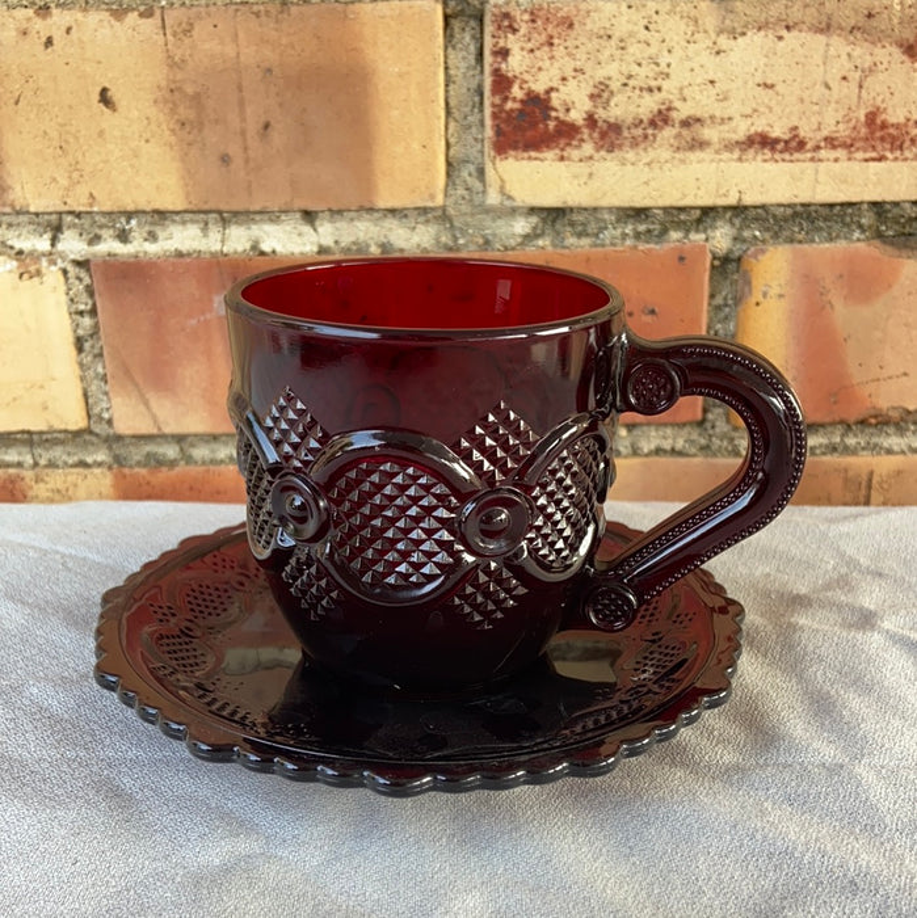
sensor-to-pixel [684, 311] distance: 20 in
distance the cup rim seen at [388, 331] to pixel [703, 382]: 3 in
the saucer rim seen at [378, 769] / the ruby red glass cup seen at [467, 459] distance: 3 in
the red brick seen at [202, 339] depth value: 21 in
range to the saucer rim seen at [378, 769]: 13 in
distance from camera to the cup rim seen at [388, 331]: 13 in
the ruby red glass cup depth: 14 in
